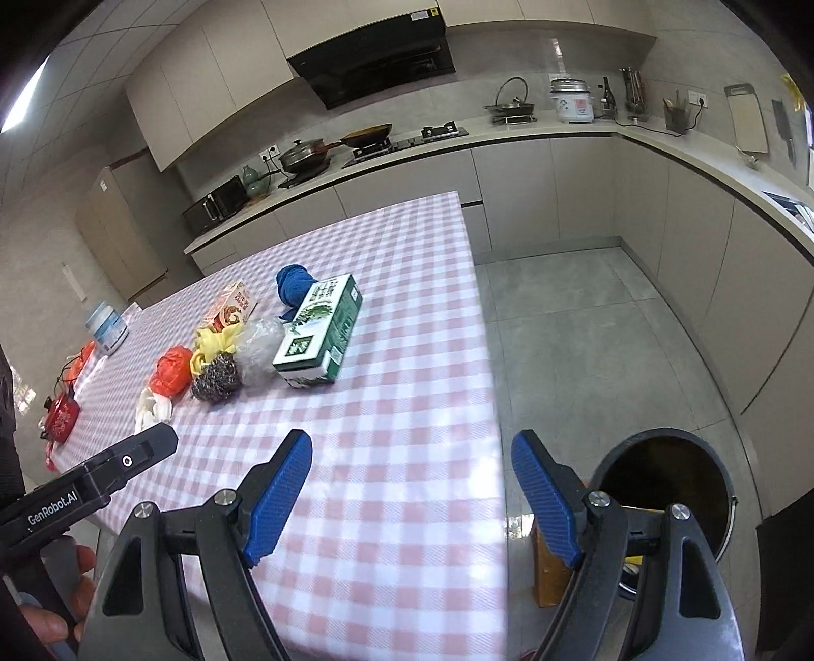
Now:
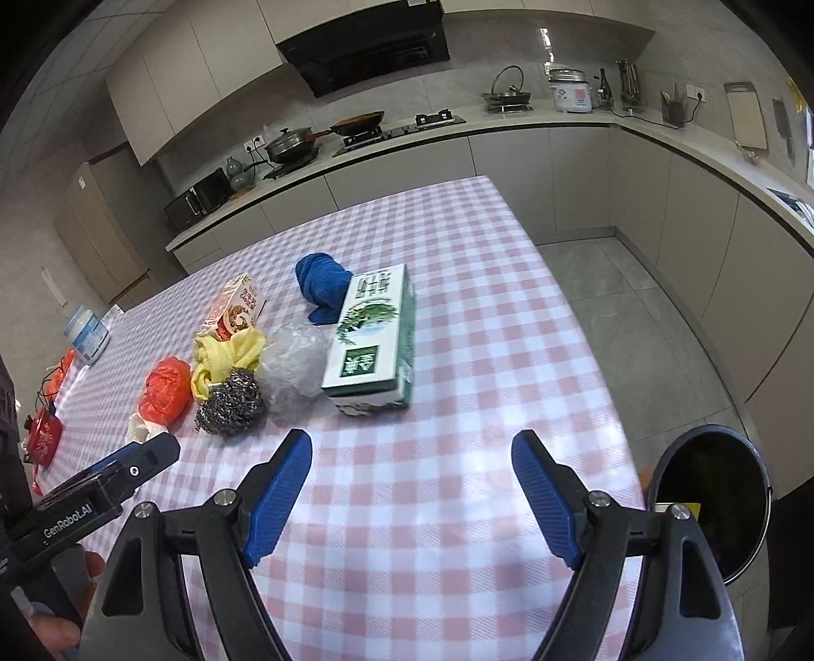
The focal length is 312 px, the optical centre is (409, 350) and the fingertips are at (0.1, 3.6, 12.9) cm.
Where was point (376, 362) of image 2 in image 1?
[308, 346]
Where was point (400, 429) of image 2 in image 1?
[324, 399]
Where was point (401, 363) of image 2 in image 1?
[330, 349]
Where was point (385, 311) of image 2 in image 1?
[324, 311]
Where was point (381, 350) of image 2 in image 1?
[314, 338]
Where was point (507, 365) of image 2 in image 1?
[412, 353]
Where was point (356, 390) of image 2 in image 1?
[294, 366]
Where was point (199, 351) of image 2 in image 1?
[197, 339]
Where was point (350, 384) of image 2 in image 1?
[289, 362]
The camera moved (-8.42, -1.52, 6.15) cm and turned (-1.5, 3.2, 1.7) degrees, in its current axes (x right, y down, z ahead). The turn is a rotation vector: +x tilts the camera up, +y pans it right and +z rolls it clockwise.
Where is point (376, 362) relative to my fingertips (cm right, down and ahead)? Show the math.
Same point in image 1: (308, 346)
Lens distortion: small
With the camera's turn undone = (308, 346) rotated by (1.5, -3.2, -1.7) degrees = (288, 341)
Shift in x = 288 - 376 = -88 px
Pixels from centre = 288 - 409 = -121 px
Depth = (focal length · move right - pixels from centre · move ahead) / shift = (312 · (-8.42) - (-121) · 6.15) / (-88) = (-2627.04 - (-744.15)) / (-88) = -1882.89 / (-88) = 21.4 cm
Right of the camera = (x - centre x) · depth / focal length = (376 - 409) · 21.4 / 312 = -2.3 cm
Down from the camera = (y - centre y) · depth / focal length = (362 - 350) · 21.4 / 312 = 0.8 cm
From the fingertips = (right, down, depth) - fingertips = (-2.3, 0.8, 21.4) - (0.1, 3.6, 12.9) = (-2.4, -2.8, 8.5) cm
Between the fingers? no
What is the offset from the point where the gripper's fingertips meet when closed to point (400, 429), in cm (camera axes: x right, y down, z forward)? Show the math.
Same point in image 1: (324, 399)
Lens distortion: small
With the camera's turn undone = (324, 399) rotated by (1.5, -3.2, -1.7) degrees = (307, 394)
Shift in x = 307 - 400 = -93 px
Pixels from centre = 307 - 409 = -102 px
Depth = (focal length · move right - pixels from centre · move ahead) / shift = (312 · (-8.42) - (-102) · 6.15) / (-93) = (-2627.04 - (-627.3)) / (-93) = -1999.74 / (-93) = 21.5 cm
Right of the camera ≈ -0.7 cm
Down from the camera ≈ 5.6 cm
From the fingertips = (right, down, depth) - fingertips = (-0.7, 5.6, 21.5) - (0.1, 3.6, 12.9) = (-0.8, 2.0, 8.6) cm
Between the fingers? no
